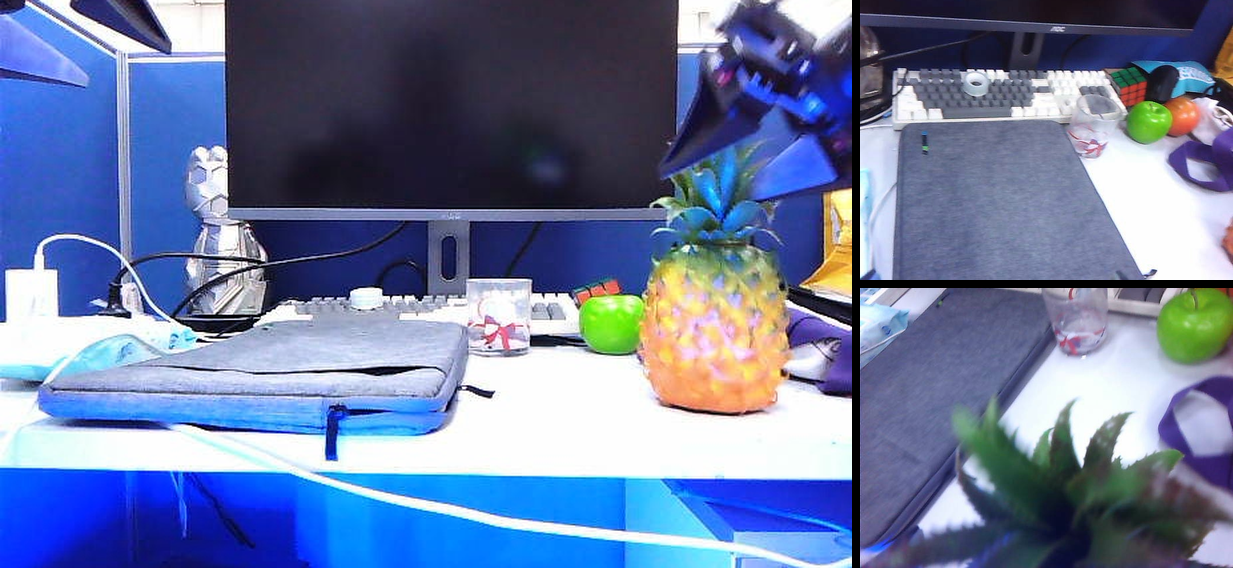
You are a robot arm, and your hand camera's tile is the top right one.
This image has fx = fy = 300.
Question: For this image, determine the depth of the gray bag at (999,212).
Options: 38.9 centimeters | 343.6 centimeters | 80.5 centimeters | 166.3 centimeters
Answer: 38.9 centimeters

